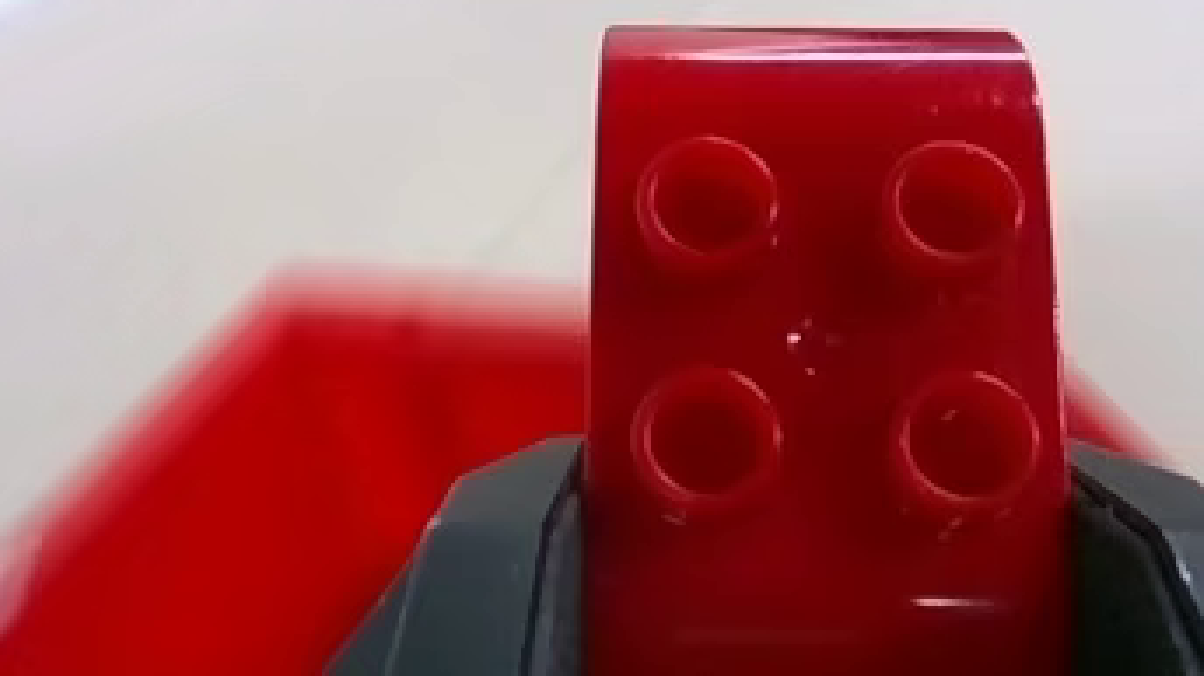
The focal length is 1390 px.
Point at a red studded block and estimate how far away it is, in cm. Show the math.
Pixel: (824, 432)
Endpoints: (589, 430), (1062, 430)
Size in the image = 1062 − 589 = 473 px
Real size ≈ 3.0 cm
Distance = focal length × real size ÷ size in the image = 1390 × 3.0 ÷ 473 = 8.8 cm
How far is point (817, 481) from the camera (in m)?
0.088
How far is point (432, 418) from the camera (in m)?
0.245
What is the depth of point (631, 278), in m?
0.091
